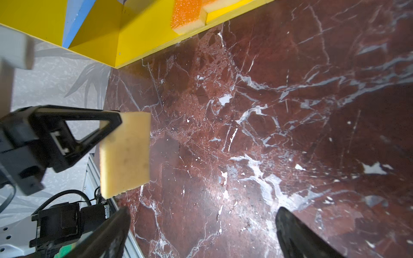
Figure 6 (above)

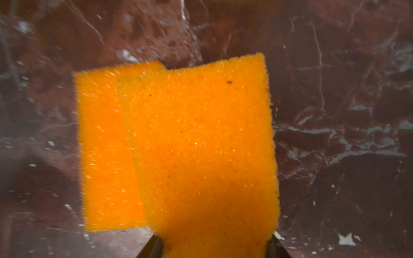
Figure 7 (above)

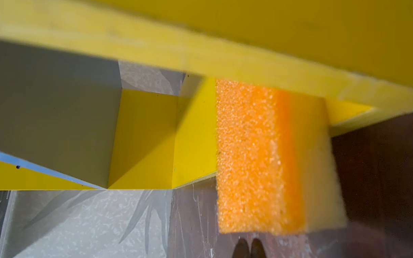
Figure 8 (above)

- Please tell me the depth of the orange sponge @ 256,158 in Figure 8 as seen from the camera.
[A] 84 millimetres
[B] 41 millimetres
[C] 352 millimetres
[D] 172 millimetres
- A
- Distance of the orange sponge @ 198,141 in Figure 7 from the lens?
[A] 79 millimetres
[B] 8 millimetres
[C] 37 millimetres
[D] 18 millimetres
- A
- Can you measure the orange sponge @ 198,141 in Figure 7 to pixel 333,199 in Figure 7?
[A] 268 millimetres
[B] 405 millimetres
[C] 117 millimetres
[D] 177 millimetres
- C
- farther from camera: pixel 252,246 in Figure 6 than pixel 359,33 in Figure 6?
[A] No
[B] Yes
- B
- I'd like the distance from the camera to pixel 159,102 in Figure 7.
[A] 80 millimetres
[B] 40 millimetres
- A
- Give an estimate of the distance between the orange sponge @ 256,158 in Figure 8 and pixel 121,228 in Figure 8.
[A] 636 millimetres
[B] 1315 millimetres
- A
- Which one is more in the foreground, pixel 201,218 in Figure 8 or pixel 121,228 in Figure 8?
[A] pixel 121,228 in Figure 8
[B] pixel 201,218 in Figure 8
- B
